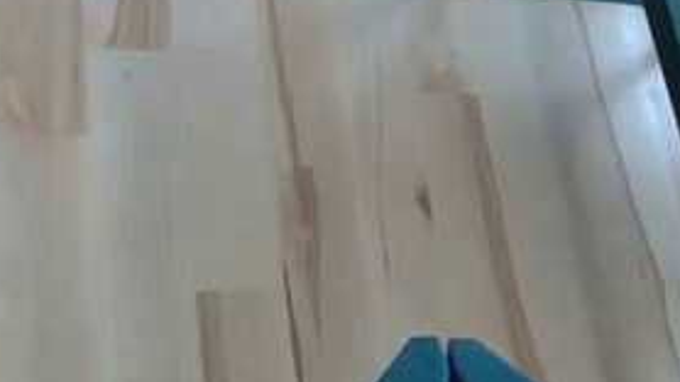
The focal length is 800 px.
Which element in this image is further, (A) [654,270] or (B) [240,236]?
(A) [654,270]

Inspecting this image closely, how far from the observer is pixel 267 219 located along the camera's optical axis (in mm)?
401

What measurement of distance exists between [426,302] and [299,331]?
0.071m

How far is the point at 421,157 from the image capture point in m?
0.445

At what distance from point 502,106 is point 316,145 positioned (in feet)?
0.408

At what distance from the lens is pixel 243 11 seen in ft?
1.457

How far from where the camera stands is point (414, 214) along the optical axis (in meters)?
0.430

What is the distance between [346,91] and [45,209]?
16.9 cm

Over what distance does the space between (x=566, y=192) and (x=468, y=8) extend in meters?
0.129

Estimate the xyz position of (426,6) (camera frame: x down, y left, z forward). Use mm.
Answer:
(-111, -53, 489)

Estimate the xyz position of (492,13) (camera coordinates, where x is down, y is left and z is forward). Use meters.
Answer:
(-0.111, -0.096, 0.504)

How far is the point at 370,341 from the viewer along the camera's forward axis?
1.289 feet

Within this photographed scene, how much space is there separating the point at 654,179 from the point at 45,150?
1.164 feet

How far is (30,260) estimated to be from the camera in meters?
0.357

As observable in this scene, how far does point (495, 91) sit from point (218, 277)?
207 millimetres

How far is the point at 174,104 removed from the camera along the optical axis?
1.345ft

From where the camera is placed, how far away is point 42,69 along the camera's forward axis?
39.5 centimetres

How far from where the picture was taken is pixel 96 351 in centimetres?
35.1

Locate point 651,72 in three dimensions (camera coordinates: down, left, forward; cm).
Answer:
(-8.0, -21.1, 53.3)

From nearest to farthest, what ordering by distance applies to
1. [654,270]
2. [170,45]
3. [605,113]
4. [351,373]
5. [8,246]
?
[8,246], [351,373], [170,45], [654,270], [605,113]

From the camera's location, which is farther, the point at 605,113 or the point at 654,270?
the point at 605,113

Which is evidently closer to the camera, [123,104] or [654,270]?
[123,104]

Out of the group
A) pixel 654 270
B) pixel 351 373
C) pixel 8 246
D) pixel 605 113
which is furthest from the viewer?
pixel 605 113
